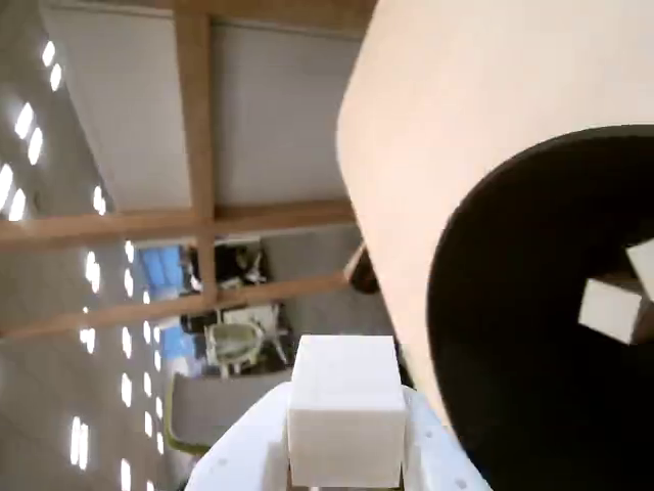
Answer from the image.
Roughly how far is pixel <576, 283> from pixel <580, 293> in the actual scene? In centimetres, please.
0.6 centimetres
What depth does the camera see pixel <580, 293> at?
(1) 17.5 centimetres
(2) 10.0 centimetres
1
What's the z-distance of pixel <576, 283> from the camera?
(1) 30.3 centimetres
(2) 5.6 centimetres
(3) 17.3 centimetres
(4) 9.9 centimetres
3
